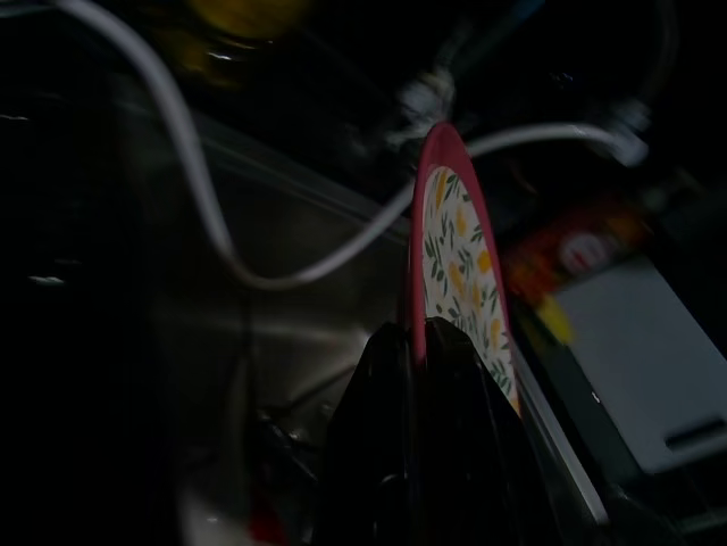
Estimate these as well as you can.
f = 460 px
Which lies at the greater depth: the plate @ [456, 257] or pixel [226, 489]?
pixel [226, 489]
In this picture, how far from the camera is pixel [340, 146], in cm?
45.4
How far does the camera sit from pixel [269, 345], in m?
0.526
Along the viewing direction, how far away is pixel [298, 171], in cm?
39.8
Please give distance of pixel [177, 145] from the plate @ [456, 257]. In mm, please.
203
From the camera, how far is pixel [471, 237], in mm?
217
